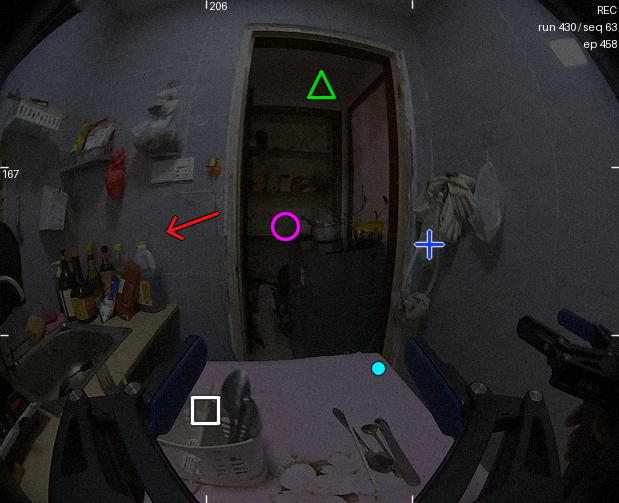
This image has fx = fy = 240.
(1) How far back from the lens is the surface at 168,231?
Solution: About 76.0 cm
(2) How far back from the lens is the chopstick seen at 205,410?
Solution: About 22.9 cm
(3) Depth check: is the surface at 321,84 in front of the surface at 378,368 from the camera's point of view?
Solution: Nope
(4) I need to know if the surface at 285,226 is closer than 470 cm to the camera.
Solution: Yep
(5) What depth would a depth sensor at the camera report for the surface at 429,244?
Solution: About 80.2 cm
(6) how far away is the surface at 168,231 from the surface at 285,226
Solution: About 140.3 cm
